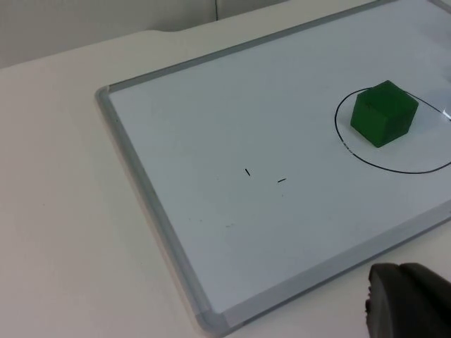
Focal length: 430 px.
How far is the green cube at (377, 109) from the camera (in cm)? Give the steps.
True size ≈ 7.5 cm
Opposite edges: (359, 95), (407, 132)
Size in pixels = √((407 - 359)² + (132 - 95)²) = 61 px
Distance from the camera = focal length × true size / size in pixels = 430 × 7.5 / 61 = 52.9 cm
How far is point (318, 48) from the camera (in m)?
0.66
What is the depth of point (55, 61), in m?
0.67
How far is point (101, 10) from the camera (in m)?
0.67
